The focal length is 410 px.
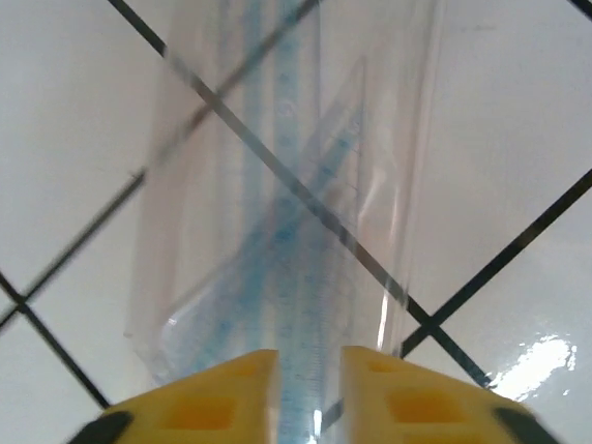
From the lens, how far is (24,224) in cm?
14.6

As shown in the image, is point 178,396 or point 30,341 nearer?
point 178,396

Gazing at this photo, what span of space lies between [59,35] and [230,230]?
94 mm

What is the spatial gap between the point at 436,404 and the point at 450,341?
6.0 centimetres

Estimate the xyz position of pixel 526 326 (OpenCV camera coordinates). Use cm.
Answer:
(6.9, 3.1, 12.1)

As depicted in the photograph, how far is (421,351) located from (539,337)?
0.114ft

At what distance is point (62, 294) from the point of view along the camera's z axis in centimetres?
14.3

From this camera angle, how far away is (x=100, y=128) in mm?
142

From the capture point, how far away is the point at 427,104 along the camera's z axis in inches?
4.94

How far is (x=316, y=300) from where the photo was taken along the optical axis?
130 millimetres

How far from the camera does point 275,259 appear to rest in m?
0.132

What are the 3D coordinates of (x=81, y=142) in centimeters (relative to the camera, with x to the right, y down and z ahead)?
(-7.5, -2.8, 14.3)

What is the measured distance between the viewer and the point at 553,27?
4.74 inches

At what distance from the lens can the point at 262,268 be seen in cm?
13.2

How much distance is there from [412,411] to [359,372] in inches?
0.44

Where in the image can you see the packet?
[280,205]
